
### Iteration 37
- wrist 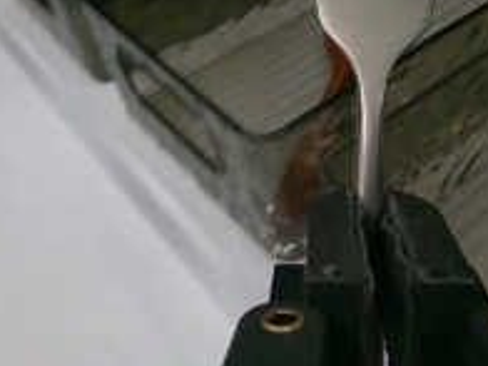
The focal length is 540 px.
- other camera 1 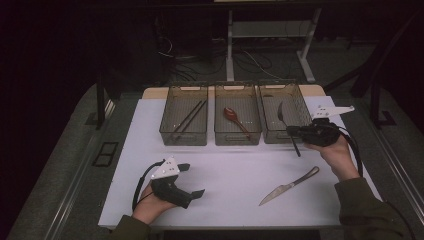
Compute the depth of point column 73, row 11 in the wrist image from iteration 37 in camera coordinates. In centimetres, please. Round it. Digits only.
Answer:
31

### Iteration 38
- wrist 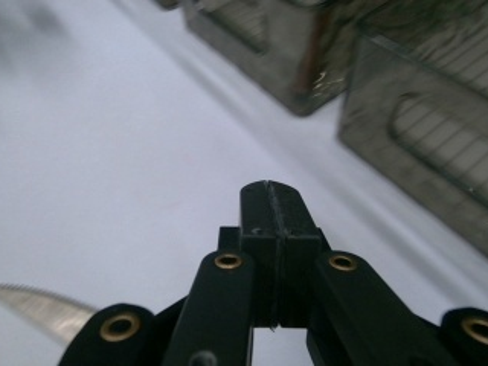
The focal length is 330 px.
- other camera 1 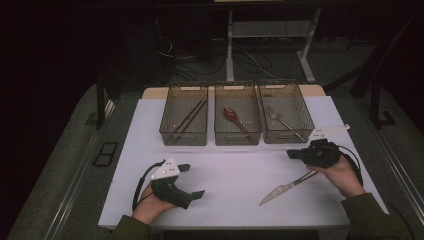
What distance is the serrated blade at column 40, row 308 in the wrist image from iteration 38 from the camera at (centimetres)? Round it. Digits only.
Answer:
17
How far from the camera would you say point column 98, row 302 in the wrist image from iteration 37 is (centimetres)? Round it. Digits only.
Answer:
24
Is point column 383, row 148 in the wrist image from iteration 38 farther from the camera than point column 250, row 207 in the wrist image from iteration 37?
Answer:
no
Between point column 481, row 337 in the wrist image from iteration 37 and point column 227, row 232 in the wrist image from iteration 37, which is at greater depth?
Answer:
point column 227, row 232 in the wrist image from iteration 37
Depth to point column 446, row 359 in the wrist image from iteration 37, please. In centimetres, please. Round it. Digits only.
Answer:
7
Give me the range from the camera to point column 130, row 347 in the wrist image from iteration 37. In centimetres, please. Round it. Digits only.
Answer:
22
